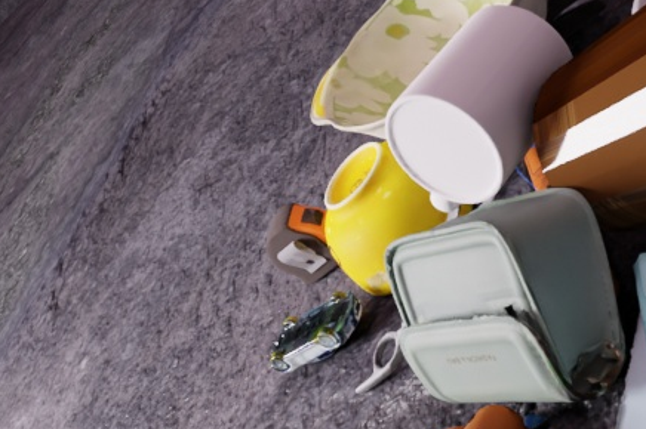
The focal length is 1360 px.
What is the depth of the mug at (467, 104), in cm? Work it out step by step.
Edges: (549, 22), (416, 182)
True size parallel to the image plane ≈ 11.9 cm
Size in pixels = √((549 - 416)² + (182 - 22)²) = 208 px
Distance = focal length × true size / size in pixels = 1360 × 11.9 / 208 = 77.8 cm
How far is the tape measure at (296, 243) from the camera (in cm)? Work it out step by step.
Edges: (301, 203), (301, 279)
True size parallel to the image plane ≈ 5.7 cm
Size in pixels = 279 - 203 = 76 px
Distance = focal length × true size / size in pixels = 1360 × 5.7 / 76 = 102.0 cm
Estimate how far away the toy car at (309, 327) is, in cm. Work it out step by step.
Edges: (269, 358), (361, 308)
True size parallel to the image plane ≈ 7.3 cm
Size in pixels = √((361 - 269)² + (358 - 308)²) = 105 px
Distance = focal length × true size / size in pixels = 1360 × 7.3 / 105 = 94.6 cm
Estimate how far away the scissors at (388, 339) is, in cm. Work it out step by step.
Edges: (452, 199), (356, 394)
True size parallel to the image plane ≈ 13.8 cm
Size in pixels = √((452 - 356)² + (394 - 199)²) = 217 px
Distance = focal length × true size / size in pixels = 1360 × 13.8 / 217 = 86.5 cm
